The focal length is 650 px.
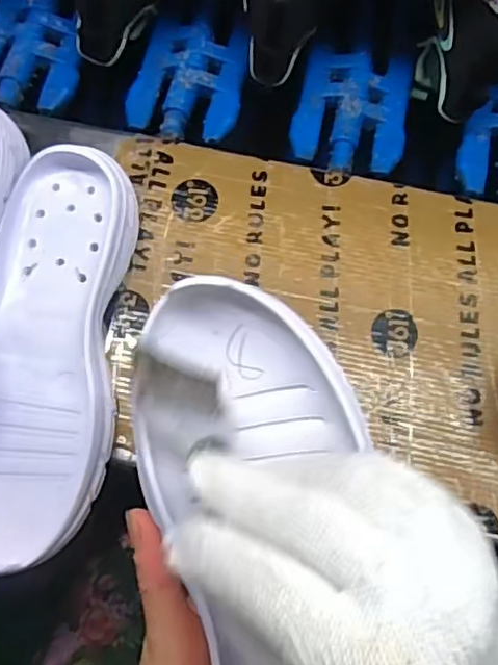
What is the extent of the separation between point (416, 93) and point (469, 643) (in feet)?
1.679

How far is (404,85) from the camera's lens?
543 millimetres

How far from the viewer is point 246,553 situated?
0.203 metres

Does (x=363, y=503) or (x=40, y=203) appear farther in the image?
(x=40, y=203)

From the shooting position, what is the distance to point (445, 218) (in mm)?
465

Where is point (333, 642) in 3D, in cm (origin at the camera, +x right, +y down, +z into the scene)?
(2.3, 8.4, 18.1)

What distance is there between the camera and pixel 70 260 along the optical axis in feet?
1.429

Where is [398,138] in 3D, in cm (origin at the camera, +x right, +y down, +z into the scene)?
(12.3, -16.0, 52.7)

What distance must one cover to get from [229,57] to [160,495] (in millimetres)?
412

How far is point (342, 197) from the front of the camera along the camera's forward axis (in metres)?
0.469

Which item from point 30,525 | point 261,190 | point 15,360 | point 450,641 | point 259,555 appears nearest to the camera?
point 450,641

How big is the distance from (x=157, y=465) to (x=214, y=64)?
398mm

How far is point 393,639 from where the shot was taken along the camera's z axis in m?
0.179

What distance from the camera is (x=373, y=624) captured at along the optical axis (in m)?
0.182

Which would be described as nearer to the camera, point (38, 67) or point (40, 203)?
point (40, 203)

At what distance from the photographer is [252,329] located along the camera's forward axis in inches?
11.01

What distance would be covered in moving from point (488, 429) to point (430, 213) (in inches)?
6.15

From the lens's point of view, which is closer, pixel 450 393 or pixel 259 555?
pixel 259 555

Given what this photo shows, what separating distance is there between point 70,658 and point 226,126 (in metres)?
0.431

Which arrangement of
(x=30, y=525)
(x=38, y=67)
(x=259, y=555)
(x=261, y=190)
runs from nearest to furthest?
(x=259, y=555) < (x=30, y=525) < (x=261, y=190) < (x=38, y=67)

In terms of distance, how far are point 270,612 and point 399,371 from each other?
26.8cm

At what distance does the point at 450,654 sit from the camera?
177 mm

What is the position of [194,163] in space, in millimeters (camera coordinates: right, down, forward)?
(-40, -125, 478)
